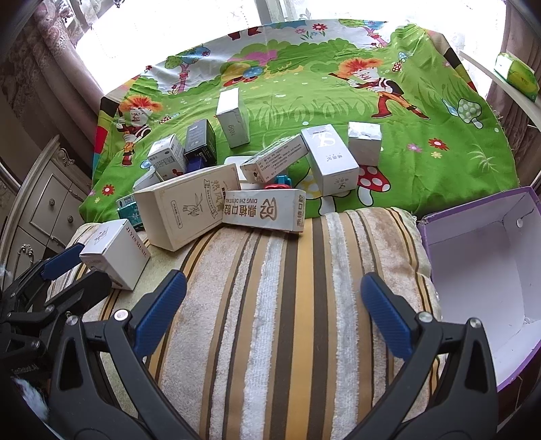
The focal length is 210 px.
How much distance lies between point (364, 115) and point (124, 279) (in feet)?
1.235

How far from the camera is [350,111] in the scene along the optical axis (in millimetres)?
310

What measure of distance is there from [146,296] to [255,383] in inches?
2.61

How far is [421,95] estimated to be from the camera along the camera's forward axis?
278 millimetres

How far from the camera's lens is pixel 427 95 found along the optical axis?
0.261m

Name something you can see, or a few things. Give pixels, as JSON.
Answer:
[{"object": "cabinet", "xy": [44, 203]}, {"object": "open purple box", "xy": [436, 234]}]

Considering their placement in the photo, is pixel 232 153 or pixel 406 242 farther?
pixel 232 153

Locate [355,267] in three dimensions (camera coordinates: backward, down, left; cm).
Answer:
(-11.9, 3.6, -5.1)

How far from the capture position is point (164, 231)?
0.145m

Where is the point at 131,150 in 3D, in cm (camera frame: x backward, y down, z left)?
(-38.9, -13.9, 33.2)

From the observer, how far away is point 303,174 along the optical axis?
0.839 ft

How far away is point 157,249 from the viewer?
0.161 m

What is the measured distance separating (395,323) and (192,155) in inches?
11.95

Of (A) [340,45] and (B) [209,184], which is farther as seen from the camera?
(A) [340,45]

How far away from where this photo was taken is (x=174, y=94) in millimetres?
497

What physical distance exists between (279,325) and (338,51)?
0.606 meters

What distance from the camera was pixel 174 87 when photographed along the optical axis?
0.504 m

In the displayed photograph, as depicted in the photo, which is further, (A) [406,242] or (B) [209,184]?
(B) [209,184]
